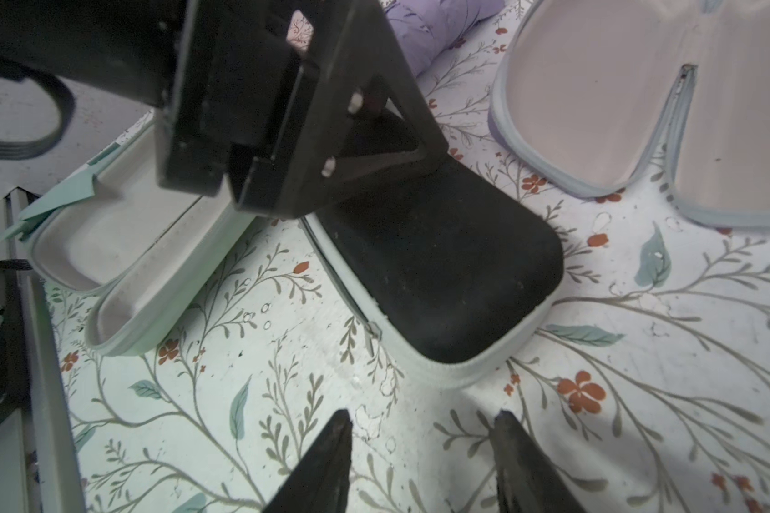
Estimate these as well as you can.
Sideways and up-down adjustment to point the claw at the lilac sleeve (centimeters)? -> 0.4 centimeters to the right; 13.8 centimeters up.
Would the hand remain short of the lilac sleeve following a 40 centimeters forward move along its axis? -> No.
